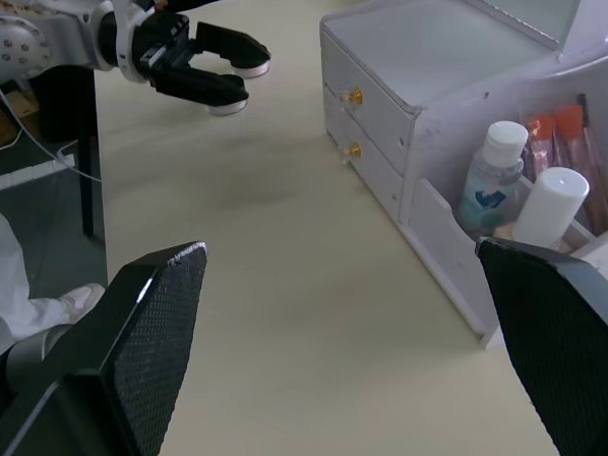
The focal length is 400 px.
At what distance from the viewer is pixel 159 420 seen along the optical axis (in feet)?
0.233

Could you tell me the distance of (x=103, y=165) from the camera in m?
0.453

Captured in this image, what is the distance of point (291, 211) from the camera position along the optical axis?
0.377m

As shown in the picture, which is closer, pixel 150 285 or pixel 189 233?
pixel 150 285

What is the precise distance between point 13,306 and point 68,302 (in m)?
0.169

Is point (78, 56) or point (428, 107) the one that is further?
point (78, 56)

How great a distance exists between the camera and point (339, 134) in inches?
15.89

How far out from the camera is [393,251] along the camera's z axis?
334 mm

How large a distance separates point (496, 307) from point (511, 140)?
182 mm

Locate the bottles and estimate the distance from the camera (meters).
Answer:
(493, 180), 0.255 meters

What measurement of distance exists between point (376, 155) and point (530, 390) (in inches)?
10.76

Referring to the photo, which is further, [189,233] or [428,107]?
[189,233]

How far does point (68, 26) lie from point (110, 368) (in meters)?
0.397

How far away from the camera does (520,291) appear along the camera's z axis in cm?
8.3

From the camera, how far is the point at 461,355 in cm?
27.7

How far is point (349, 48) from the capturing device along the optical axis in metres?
0.331

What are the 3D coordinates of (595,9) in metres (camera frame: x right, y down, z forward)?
(0.202, -0.151, 0.271)

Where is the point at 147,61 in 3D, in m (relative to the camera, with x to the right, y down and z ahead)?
(-0.131, -0.139, 0.331)
